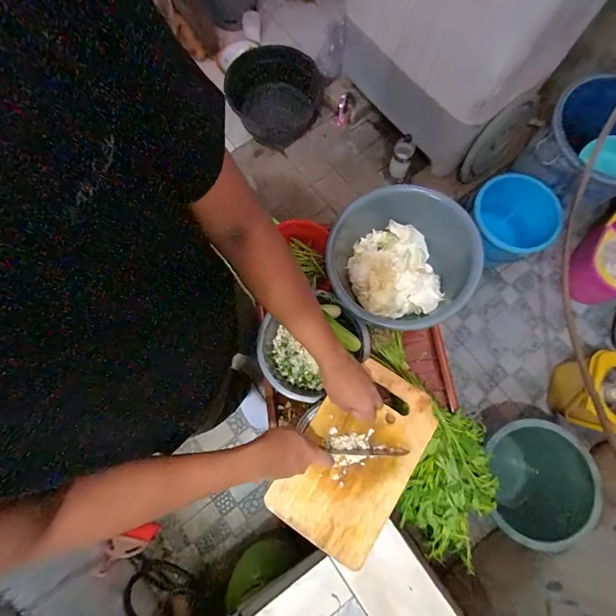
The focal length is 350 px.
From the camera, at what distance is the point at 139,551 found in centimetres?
119.2

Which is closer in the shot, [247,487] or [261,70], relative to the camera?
[247,487]

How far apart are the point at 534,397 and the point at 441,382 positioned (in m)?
0.774

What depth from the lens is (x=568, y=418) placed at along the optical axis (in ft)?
4.166

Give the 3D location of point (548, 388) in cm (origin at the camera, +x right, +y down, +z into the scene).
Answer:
(91.4, 30.6, 132.1)

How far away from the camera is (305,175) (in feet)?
6.169

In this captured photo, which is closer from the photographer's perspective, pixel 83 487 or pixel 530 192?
pixel 83 487

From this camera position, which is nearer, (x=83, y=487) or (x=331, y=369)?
(x=83, y=487)

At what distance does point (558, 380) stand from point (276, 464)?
130.3cm

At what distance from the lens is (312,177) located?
6.134 feet

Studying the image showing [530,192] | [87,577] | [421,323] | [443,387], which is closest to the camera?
[421,323]

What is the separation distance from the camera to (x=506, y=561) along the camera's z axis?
1.023m

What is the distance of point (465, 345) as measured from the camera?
55.49 inches

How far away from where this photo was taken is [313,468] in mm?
569

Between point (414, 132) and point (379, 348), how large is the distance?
111.6 cm

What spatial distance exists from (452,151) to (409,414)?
1219mm

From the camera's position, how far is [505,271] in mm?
1473

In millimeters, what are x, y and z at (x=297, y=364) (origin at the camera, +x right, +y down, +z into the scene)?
(-22, 124, 759)

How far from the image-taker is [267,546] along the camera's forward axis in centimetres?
120.5

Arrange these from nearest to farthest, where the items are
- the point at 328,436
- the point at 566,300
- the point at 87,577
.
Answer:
the point at 328,436, the point at 87,577, the point at 566,300

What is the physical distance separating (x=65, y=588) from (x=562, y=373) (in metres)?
1.802

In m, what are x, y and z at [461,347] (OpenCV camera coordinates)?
(0.620, 0.161, 1.407)

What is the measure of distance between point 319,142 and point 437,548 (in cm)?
171.0
